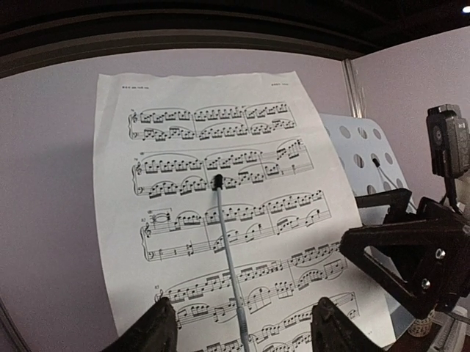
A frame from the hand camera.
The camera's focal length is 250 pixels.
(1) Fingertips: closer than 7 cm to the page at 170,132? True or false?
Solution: false
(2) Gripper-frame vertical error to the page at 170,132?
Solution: 4.3 cm up
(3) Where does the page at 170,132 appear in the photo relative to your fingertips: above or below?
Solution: above
